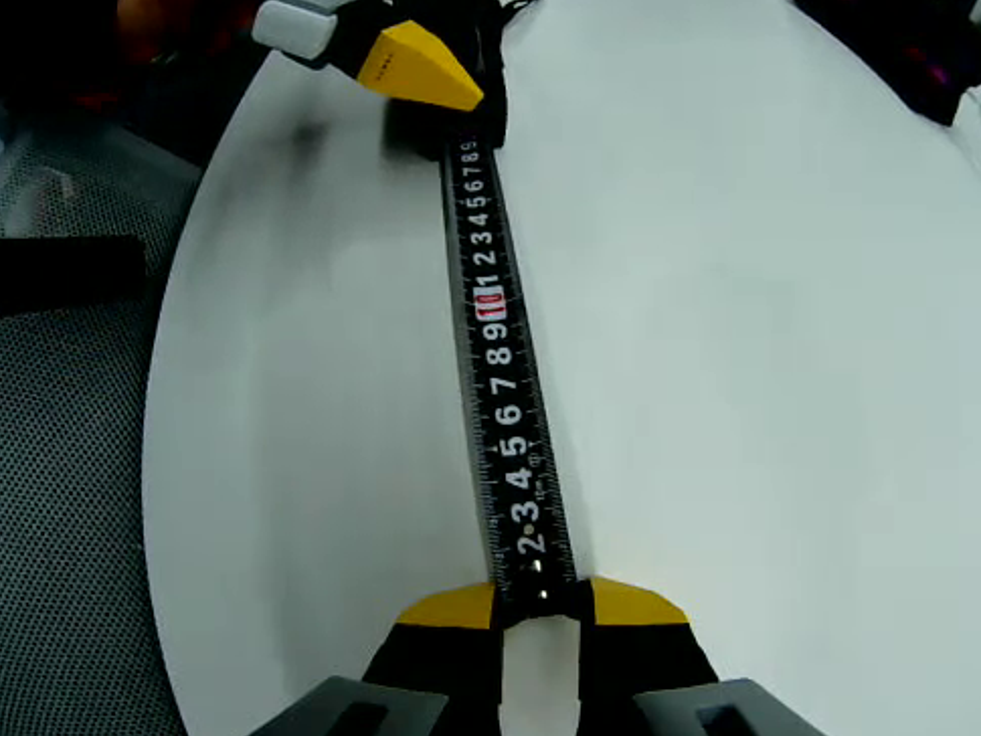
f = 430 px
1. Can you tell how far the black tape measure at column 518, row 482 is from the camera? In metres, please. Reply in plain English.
Depth: 0.117 m.
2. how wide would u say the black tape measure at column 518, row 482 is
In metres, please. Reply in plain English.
Something like 0.022 m.
